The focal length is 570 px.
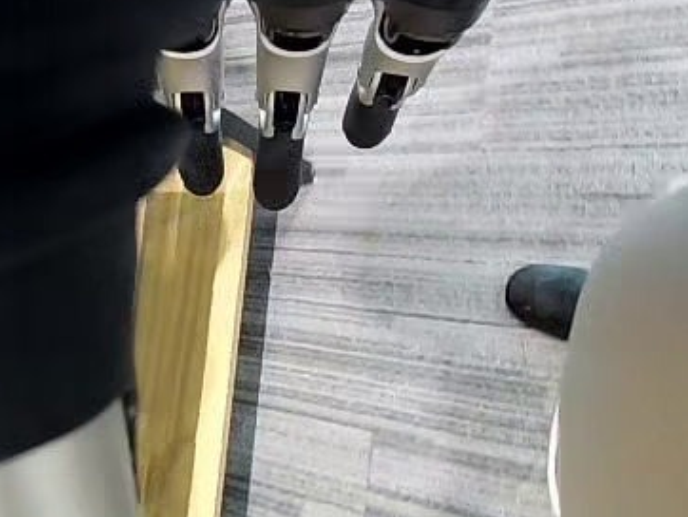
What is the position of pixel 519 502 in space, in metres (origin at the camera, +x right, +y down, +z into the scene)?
(0.154, 0.220, 0.570)

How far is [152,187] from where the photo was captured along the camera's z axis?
2.22 inches

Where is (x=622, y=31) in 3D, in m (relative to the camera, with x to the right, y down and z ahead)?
(0.252, -0.211, 0.569)

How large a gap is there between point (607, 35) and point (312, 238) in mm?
346

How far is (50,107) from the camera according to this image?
4.3cm

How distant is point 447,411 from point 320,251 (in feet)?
0.69

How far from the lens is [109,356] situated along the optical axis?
0.06m

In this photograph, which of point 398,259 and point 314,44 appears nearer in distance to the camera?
point 314,44

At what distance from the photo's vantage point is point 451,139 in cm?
61.5

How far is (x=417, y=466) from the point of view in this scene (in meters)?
0.60

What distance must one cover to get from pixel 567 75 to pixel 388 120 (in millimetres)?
477

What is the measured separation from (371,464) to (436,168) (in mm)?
315

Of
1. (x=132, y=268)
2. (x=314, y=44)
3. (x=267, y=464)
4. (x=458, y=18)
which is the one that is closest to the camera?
(x=132, y=268)

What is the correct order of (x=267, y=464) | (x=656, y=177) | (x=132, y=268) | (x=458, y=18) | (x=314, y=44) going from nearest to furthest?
(x=132, y=268) → (x=458, y=18) → (x=314, y=44) → (x=656, y=177) → (x=267, y=464)

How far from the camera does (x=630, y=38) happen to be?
566 mm

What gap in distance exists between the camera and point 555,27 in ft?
1.93

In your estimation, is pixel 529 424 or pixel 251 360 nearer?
pixel 529 424

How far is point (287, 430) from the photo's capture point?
2.144ft

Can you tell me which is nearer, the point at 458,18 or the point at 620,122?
the point at 458,18

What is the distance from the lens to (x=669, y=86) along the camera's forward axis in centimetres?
55.3

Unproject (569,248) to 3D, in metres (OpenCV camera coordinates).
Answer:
(0.202, -0.011, 0.571)

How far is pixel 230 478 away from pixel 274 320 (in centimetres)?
19.2
